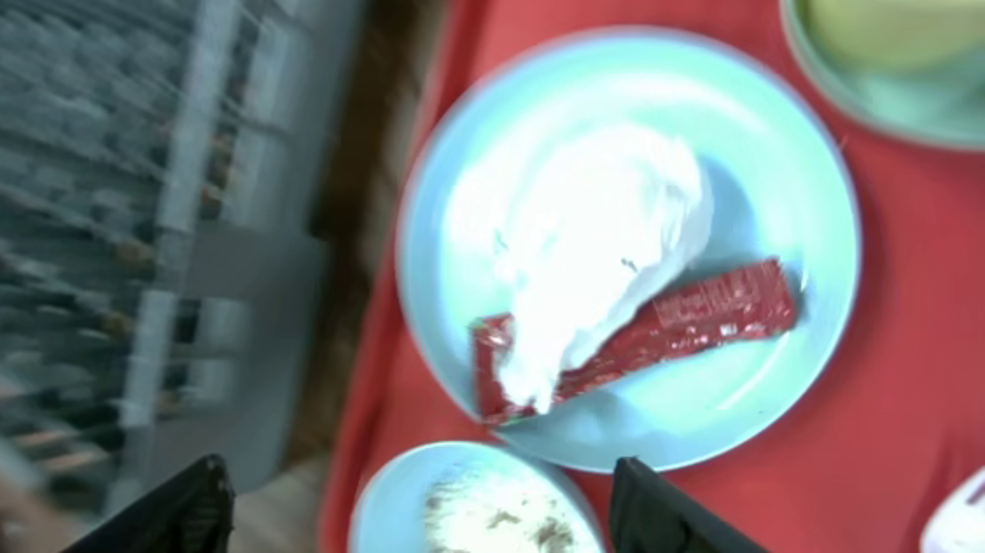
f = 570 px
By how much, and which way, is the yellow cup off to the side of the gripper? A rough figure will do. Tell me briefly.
My estimate is 0.13 metres to the right.
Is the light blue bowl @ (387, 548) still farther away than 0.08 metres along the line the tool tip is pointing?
Yes.
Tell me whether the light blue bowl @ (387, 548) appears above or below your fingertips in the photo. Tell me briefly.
The light blue bowl @ (387, 548) appears below the fingertips in the photo.
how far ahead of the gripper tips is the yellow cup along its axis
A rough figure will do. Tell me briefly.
0.10 metres along the approach axis.
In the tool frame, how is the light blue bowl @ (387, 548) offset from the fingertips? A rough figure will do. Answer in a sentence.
Shift 0.02 metres to the left, 0.18 metres down and 0.14 metres forward.
